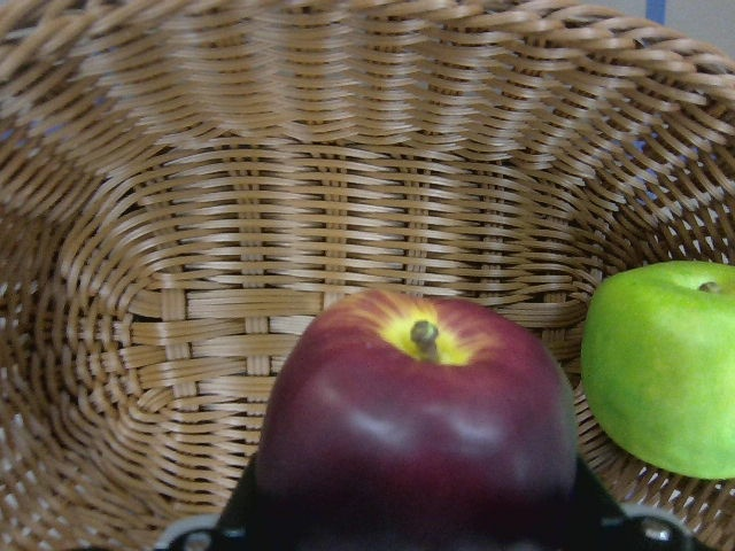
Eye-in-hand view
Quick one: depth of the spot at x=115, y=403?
Roughly 8.3 inches.
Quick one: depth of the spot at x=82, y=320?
Roughly 8.1 inches.
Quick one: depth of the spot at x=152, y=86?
Roughly 6.9 inches.
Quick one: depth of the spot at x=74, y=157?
Roughly 7.2 inches.
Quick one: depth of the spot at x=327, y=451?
Roughly 4.6 inches.
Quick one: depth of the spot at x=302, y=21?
Roughly 6.4 inches.
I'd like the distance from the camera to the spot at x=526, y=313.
The depth is 9.3 inches.
